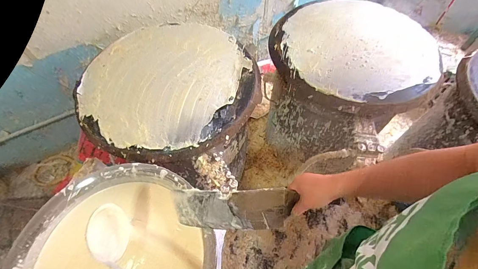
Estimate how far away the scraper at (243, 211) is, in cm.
54.3
